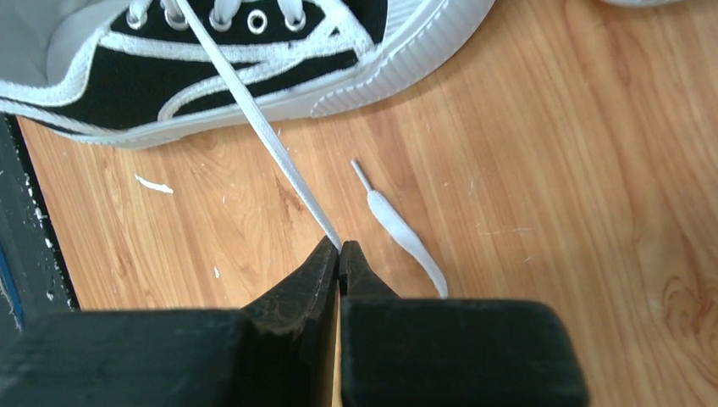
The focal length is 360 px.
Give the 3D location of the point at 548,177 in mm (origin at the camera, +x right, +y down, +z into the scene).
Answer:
(83, -10, 156)

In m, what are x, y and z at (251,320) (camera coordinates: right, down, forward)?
(-0.011, 0.013, 0.039)

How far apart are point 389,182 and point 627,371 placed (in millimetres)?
132

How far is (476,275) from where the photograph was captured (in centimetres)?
17.1

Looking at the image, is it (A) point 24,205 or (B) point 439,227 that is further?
(A) point 24,205

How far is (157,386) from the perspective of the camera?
0.030 meters

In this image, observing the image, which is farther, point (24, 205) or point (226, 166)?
point (24, 205)

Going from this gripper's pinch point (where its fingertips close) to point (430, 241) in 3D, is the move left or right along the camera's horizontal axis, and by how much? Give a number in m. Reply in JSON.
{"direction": "right", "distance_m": 0.042}

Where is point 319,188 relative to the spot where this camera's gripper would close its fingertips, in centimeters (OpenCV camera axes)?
(-1.3, -2.5, 4.4)

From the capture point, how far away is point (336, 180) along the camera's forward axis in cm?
19.0

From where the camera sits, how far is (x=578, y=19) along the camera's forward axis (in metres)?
0.146

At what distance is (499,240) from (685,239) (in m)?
0.068

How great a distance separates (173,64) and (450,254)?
0.479 feet

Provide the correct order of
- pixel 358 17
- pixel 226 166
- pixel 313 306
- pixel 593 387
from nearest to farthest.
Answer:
pixel 313 306 < pixel 358 17 < pixel 593 387 < pixel 226 166

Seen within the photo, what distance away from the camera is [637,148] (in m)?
0.144

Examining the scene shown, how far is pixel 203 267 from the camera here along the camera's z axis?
227 millimetres

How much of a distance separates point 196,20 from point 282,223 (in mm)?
108

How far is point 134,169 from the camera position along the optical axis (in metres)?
0.238

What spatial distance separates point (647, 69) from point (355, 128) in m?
0.123

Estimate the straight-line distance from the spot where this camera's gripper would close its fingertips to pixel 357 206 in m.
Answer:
0.042

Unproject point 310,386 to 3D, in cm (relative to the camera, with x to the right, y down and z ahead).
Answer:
(-0.8, 3.2, 6.3)

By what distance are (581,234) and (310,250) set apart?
0.427ft

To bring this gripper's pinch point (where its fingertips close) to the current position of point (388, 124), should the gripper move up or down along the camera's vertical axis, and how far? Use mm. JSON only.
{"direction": "up", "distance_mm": 56}

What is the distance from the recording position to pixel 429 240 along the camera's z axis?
0.580 feet

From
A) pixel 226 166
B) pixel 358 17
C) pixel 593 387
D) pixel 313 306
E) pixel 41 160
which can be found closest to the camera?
pixel 313 306

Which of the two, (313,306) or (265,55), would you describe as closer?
(313,306)

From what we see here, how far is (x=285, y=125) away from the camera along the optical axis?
0.196m
